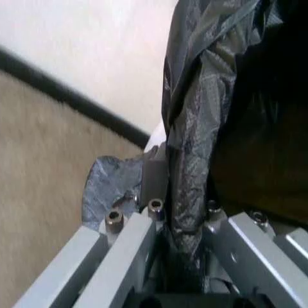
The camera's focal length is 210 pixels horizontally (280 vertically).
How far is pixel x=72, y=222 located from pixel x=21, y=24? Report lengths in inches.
Around 13.4 in
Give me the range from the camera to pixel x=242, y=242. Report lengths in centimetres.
Around 7.6 cm
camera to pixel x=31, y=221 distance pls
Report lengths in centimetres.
Around 42.5 cm
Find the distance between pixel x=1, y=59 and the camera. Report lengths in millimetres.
Around 487 mm
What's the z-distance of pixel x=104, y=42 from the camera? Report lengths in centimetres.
Around 45.6 cm
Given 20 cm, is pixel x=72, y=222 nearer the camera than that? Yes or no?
No
